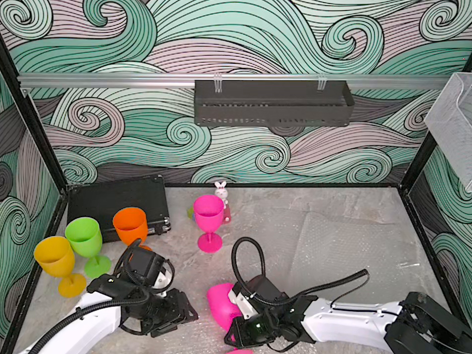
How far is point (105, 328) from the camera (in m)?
0.557
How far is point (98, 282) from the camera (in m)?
0.608
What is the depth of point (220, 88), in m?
0.964
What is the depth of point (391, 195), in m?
1.208
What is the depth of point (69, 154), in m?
1.190
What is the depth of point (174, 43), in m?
0.912
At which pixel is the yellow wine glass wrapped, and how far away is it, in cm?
(54, 254), 86.1 cm
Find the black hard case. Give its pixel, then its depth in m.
(94, 200), 1.262 m
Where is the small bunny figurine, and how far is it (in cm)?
(220, 190), 112.0 cm
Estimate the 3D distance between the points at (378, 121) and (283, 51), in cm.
37.9
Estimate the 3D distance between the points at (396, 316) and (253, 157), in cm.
78.2
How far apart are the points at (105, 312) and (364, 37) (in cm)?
87.3
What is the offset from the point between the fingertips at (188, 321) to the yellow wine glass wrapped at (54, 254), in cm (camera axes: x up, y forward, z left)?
14.7, 4.1, 32.1
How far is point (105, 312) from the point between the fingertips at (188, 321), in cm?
30.4
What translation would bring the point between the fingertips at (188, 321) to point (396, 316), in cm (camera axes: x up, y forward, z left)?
10.1, -31.9, -31.5
